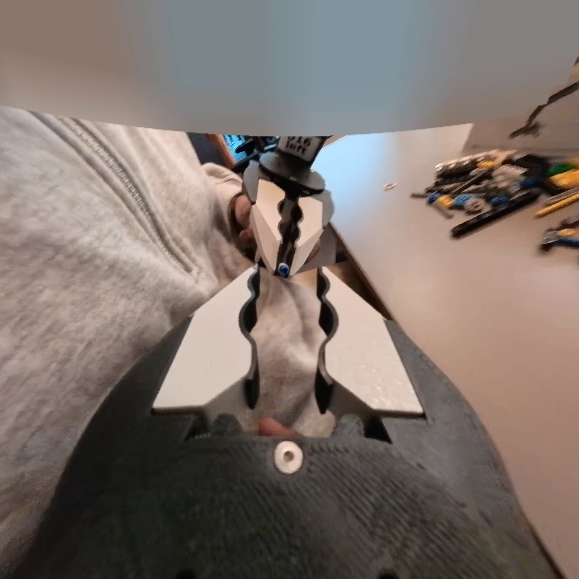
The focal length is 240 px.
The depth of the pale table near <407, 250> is 27 centimetres.
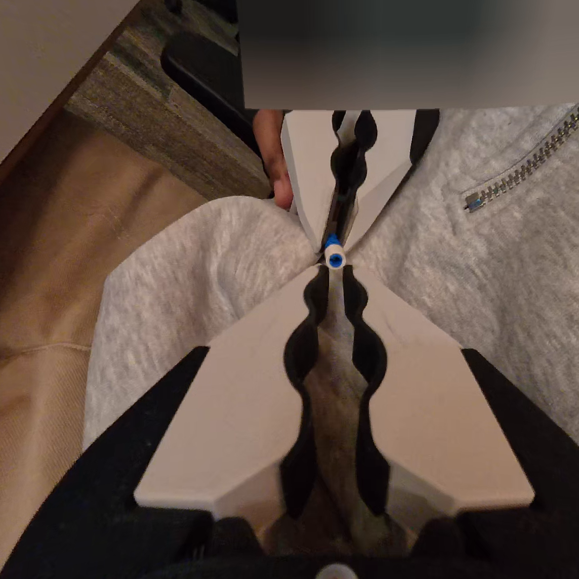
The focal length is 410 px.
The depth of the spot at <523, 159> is 14 centimetres.
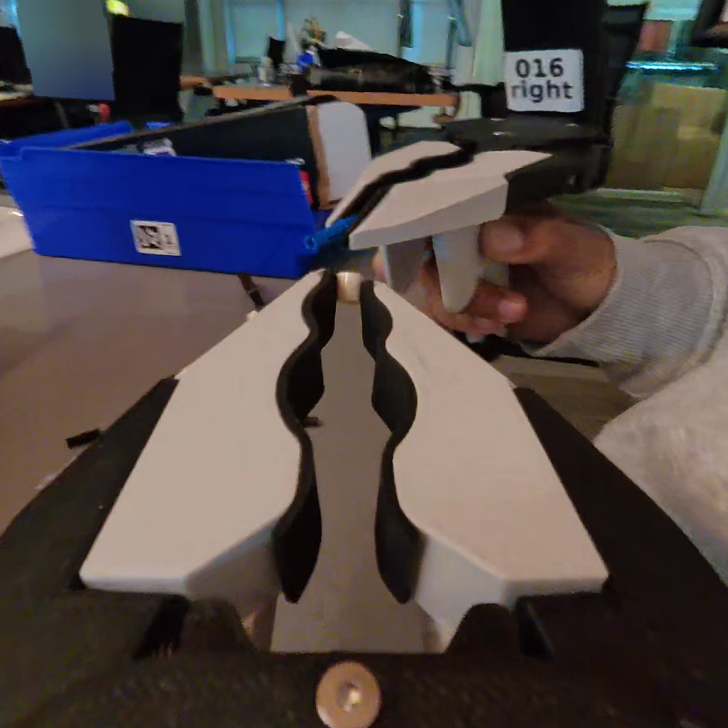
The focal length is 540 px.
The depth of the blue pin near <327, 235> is 17 centimetres.
